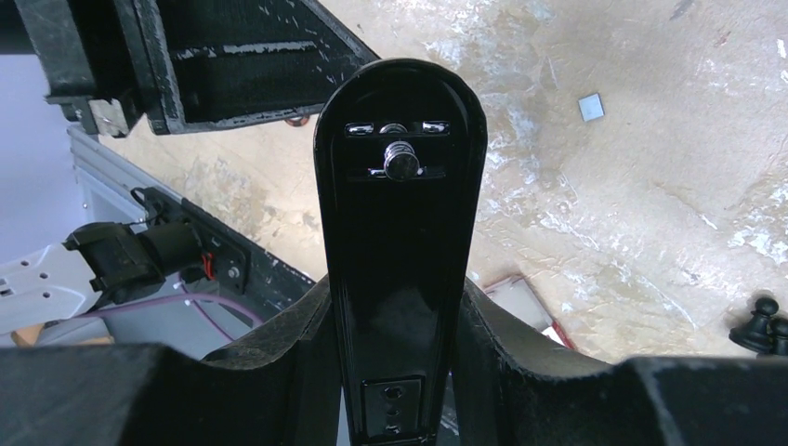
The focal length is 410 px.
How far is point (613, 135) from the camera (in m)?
0.260
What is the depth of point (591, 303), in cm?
30.5
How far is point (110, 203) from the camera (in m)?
0.629
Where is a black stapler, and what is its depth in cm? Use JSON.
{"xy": [400, 214], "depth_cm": 8.2}
